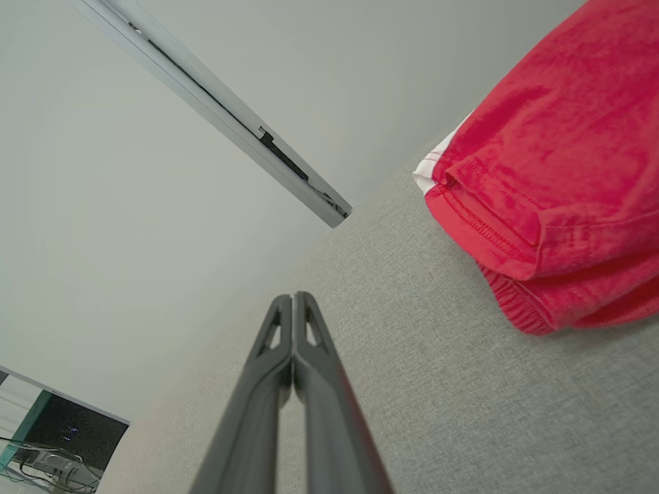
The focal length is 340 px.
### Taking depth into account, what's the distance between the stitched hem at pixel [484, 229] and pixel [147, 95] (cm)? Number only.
66.5

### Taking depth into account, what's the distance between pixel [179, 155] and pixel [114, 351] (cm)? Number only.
60.4

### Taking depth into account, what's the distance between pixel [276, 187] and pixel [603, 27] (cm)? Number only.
59.2

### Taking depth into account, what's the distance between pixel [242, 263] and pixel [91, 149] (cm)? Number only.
39.3

